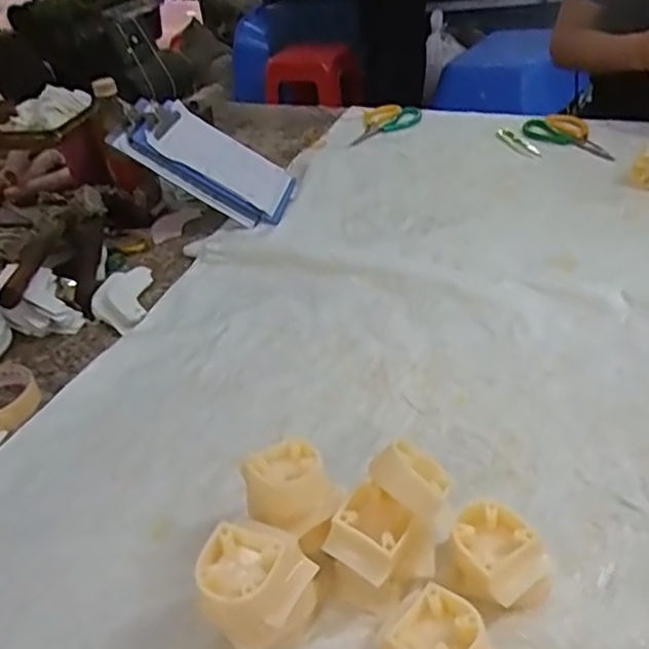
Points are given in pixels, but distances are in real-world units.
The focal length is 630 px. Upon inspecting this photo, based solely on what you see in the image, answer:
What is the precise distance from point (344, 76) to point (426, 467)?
2586 mm

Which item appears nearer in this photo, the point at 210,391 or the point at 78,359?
the point at 210,391

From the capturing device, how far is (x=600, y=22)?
121.2 centimetres

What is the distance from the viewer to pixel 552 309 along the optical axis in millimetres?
655

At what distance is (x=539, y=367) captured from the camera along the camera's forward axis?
597mm

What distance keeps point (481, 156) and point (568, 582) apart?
77.7cm

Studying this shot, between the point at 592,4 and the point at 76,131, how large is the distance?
3.198ft

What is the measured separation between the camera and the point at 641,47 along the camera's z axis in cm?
108.5

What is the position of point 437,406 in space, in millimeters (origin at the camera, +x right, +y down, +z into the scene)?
(101, 73, 566)

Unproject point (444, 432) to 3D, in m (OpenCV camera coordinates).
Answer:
(0.101, 0.091, 0.535)

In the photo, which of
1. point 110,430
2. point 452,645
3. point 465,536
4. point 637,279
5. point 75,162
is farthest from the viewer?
point 75,162

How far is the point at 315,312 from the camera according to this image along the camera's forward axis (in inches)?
27.24

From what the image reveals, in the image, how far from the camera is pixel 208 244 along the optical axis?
0.83 metres

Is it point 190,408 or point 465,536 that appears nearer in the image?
point 465,536

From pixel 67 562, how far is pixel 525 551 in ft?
1.04

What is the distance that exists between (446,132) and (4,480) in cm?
91.5

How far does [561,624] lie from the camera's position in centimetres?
38.9

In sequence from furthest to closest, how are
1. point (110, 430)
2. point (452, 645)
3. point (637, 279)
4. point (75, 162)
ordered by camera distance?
1. point (75, 162)
2. point (637, 279)
3. point (110, 430)
4. point (452, 645)

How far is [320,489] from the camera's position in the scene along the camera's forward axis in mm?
410

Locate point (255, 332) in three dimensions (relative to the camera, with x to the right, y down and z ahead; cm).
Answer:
(-7.4, 0.8, 68.2)

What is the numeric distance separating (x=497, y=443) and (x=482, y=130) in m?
0.76

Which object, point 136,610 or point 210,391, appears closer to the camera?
point 136,610

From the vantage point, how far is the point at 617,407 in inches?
21.37
